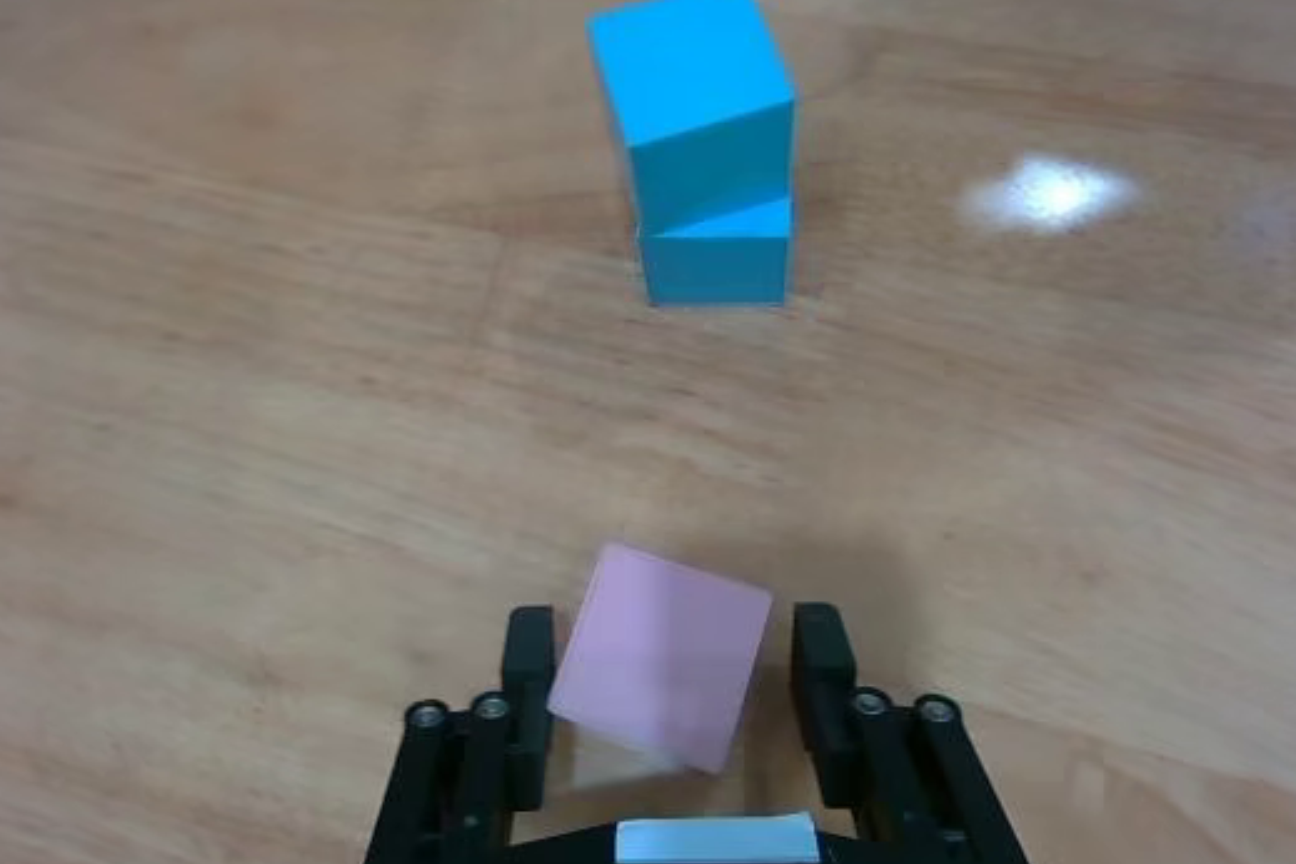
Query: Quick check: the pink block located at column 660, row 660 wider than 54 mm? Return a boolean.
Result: False
